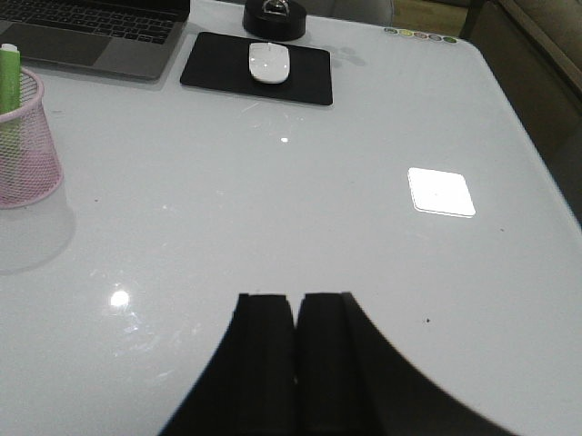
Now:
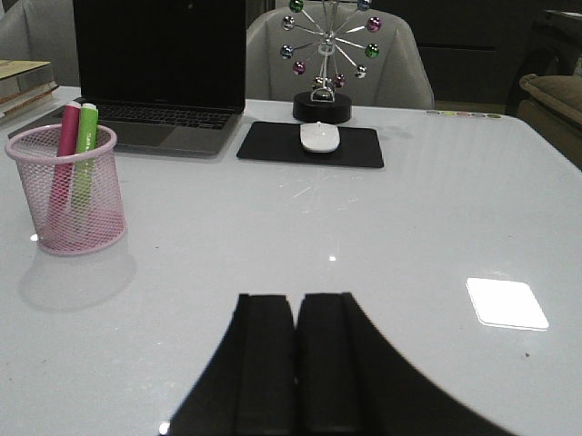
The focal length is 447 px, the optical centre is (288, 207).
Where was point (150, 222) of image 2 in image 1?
[88, 167]
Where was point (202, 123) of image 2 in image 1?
[141, 33]
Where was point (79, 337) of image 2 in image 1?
[23, 304]
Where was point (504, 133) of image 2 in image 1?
[456, 62]
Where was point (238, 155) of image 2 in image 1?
[182, 81]
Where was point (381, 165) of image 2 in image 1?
[330, 102]
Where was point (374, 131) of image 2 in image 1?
[327, 54]
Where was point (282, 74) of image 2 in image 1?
out of view
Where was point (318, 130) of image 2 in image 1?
[268, 55]
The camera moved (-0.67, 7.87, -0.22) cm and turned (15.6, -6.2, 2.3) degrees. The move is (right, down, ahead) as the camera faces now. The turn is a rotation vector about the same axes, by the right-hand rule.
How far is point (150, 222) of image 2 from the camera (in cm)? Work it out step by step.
Same point in image 1: (88, 167)
Lens distortion: small
With the camera's turn undone = (88, 167) rotated by (-15.6, 6.2, -2.3) degrees = (142, 296)
Parallax in y = 296 − 222 = 74 px
Pixels from centre = 296 − 207 = 89 px
Depth = (focal length × move down − pixels from centre × move ahead) / parallax = (447 × 7.87 − 89 × (-0.22)) / 74 = (3517.89 − (-19.58)) / 74 = 3537.47 / 74 = 47.8 cm
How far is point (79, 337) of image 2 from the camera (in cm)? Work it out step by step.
Same point in image 1: (23, 304)
Lens distortion: small
With the camera's turn undone = (23, 304) rotated by (-15.6, 6.2, -2.3) degrees = (68, 443)
Parallax in y = 443 − 337 = 106 px
Pixels from centre = 443 − 207 = 236 px
Depth = (focal length × move down − pixels from centre × move ahead) / parallax = (447 × 7.87 − 236 × (-0.22)) / 106 = (3517.89 − (-51.92)) / 106 = 3569.81 / 106 = 33.7 cm
